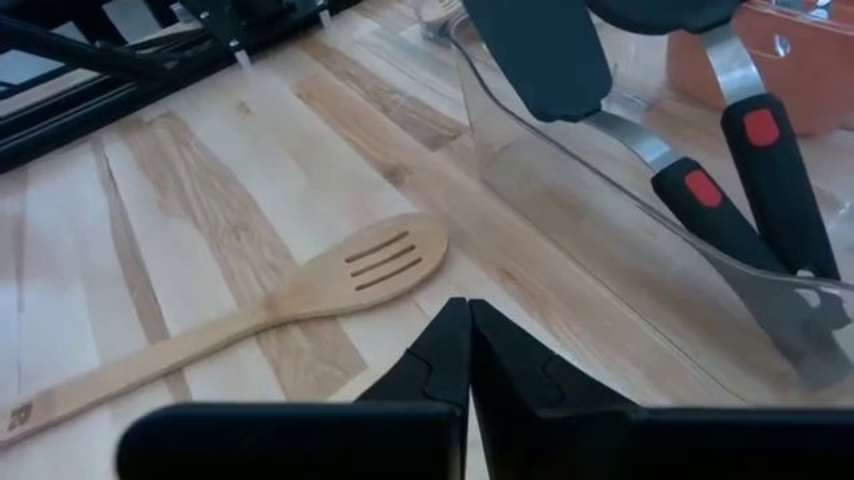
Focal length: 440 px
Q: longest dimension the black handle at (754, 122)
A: Probably 0.089 meters.
